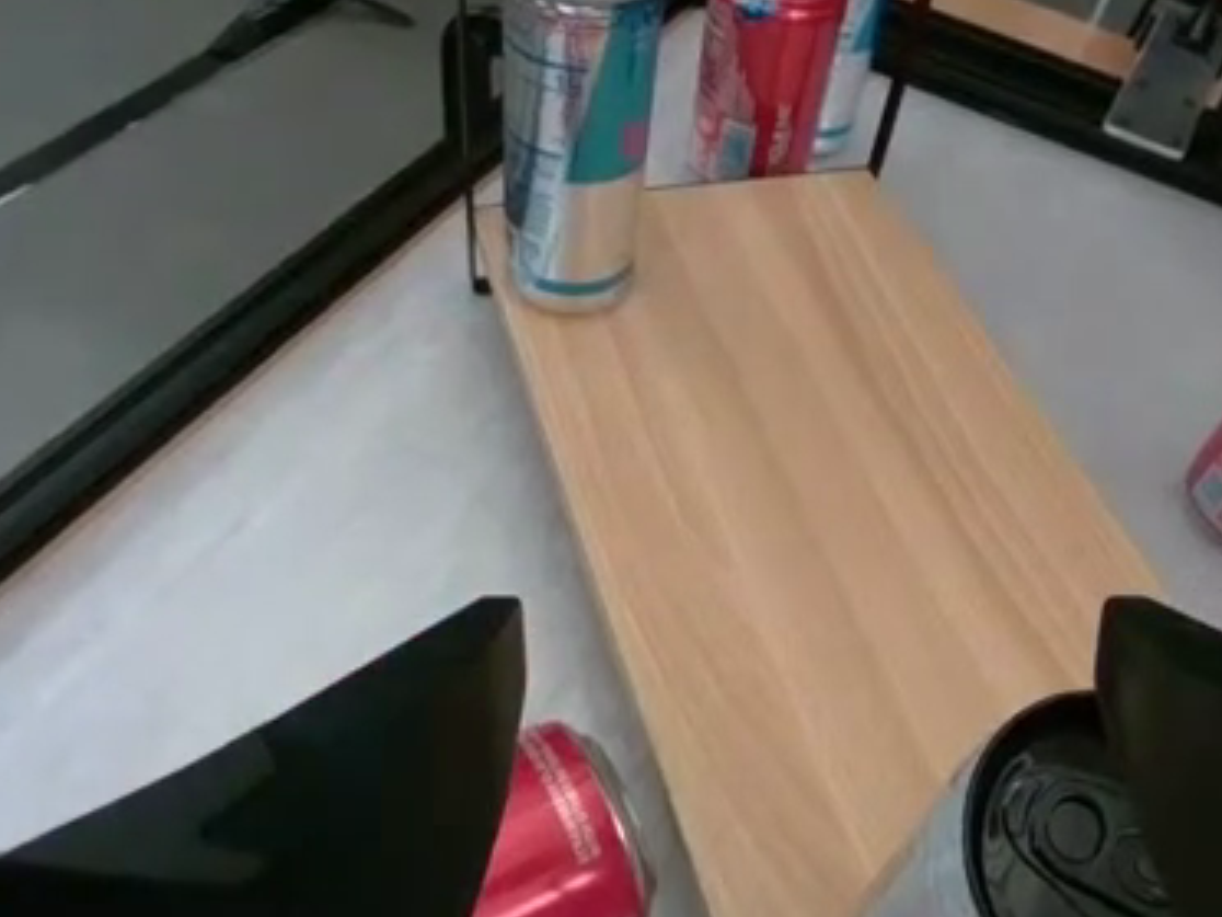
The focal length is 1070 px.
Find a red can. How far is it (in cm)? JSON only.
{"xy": [540, 862], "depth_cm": 27.3}
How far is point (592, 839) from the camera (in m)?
0.278
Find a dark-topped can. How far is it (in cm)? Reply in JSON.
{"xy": [1052, 879], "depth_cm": 14.6}
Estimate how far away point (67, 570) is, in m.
0.375
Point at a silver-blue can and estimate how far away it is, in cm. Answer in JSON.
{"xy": [576, 106], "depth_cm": 35.6}
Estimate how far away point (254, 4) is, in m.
2.230
